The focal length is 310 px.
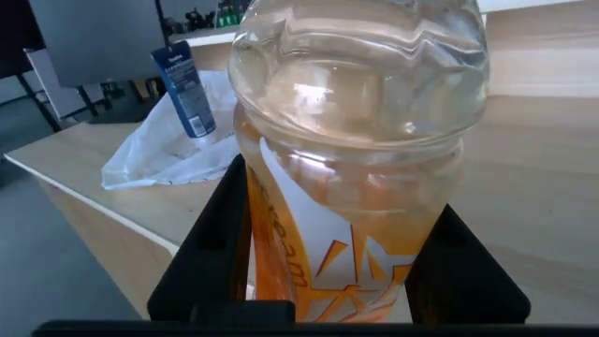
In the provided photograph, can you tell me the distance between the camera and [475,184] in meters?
0.358

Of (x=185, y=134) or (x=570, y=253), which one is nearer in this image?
(x=570, y=253)

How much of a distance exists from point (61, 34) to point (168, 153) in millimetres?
684

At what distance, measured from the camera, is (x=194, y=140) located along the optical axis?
61.7cm

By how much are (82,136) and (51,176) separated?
27.2 cm

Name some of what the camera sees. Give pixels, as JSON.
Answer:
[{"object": "bottle", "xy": [360, 169]}]

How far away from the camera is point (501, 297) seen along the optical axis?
6.9cm

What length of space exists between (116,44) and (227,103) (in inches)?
18.89

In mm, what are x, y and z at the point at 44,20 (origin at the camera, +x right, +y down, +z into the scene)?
(-766, -446, 934)

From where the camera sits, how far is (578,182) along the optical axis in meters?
0.329

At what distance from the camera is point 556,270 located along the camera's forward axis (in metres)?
0.255

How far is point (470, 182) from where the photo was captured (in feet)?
1.198

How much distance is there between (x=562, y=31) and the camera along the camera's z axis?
43.5 centimetres

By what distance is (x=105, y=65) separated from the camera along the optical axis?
0.952m

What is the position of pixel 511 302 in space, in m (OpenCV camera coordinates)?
(0.047, 0.030, 0.067)

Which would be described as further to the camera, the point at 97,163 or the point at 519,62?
the point at 97,163

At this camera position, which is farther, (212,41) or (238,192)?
(212,41)

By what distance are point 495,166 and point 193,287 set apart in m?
0.411
